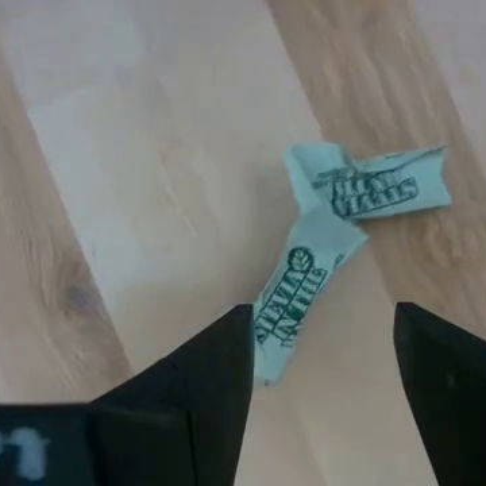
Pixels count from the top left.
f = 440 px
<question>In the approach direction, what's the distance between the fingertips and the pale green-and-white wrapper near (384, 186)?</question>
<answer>About 0.039 metres, forward only.</answer>
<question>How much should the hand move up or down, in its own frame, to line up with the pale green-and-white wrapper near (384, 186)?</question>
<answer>You'd move 0.027 metres up.</answer>
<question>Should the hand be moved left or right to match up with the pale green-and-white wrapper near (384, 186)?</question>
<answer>Right.</answer>
